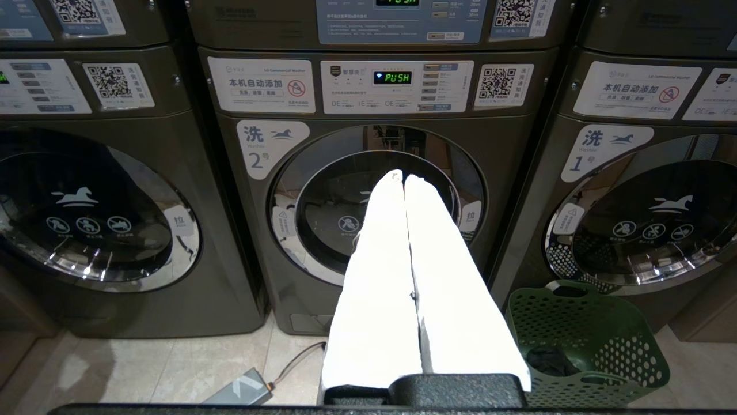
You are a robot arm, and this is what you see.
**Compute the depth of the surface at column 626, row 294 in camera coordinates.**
42.8 in.

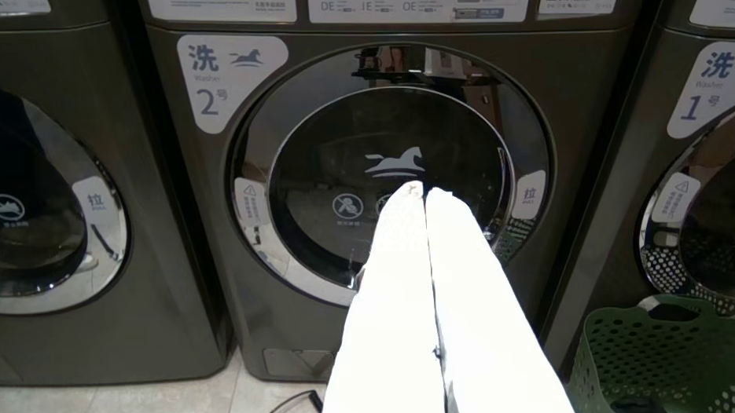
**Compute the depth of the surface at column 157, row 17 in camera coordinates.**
26.9 in.

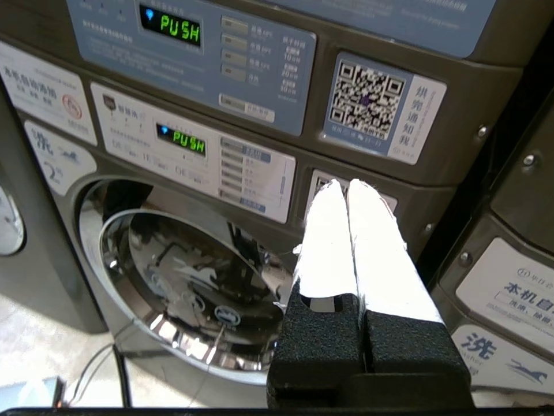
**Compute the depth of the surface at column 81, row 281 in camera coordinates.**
41.3 in.

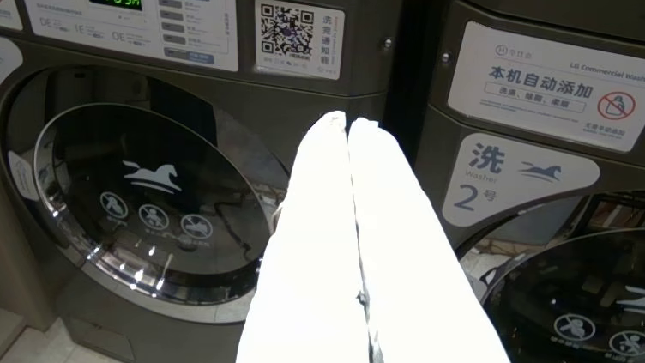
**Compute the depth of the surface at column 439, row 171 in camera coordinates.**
27.4 in.

